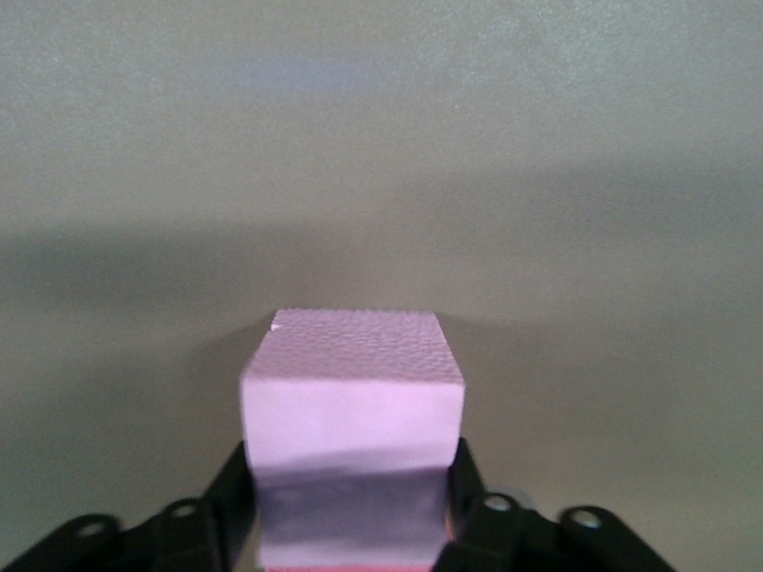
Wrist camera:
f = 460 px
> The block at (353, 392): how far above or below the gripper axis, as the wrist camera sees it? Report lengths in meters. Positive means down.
-0.038
